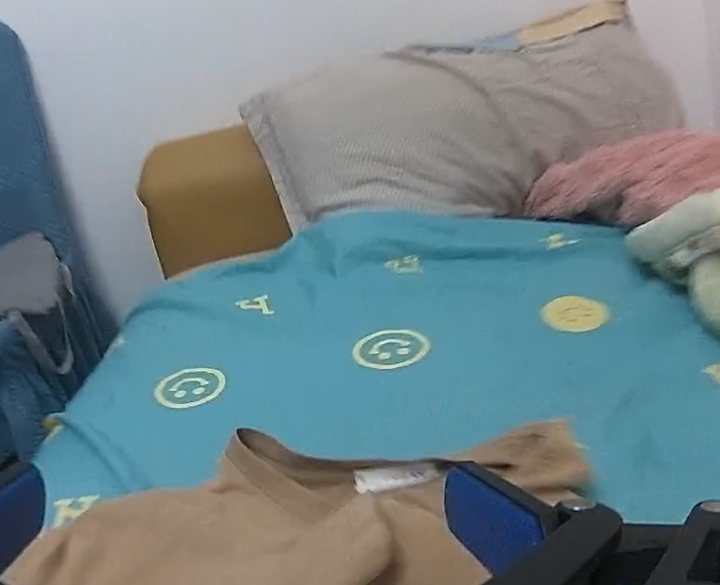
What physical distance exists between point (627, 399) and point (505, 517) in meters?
0.427

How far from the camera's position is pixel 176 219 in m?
0.991

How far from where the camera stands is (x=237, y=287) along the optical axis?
2.621ft

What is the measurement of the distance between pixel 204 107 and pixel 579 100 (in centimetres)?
63.6

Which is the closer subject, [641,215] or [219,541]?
[219,541]

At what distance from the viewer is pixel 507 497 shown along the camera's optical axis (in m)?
0.109

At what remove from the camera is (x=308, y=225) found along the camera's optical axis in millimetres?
853

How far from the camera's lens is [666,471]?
1.327ft

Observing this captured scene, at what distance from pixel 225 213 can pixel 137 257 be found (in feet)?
1.002

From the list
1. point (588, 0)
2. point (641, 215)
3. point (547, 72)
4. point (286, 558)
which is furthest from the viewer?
point (588, 0)

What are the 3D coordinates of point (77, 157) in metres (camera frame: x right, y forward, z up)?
(-0.531, 1.109, 0.265)

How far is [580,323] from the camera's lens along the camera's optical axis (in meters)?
0.614

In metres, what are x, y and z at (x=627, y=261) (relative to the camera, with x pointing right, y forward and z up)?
(0.313, 0.693, 0.037)

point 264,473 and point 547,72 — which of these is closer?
point 264,473

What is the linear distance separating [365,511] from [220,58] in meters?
0.902

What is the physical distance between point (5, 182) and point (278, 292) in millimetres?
684

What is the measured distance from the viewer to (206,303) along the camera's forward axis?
766 mm

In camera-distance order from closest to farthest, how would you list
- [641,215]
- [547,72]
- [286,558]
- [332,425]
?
1. [286,558]
2. [332,425]
3. [641,215]
4. [547,72]

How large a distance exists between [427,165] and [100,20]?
25.81 inches

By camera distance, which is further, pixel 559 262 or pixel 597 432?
pixel 559 262

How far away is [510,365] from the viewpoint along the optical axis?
1.821ft

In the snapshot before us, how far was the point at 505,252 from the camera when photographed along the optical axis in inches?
30.13

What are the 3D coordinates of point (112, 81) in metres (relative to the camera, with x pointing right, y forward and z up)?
(-0.441, 1.057, 0.394)
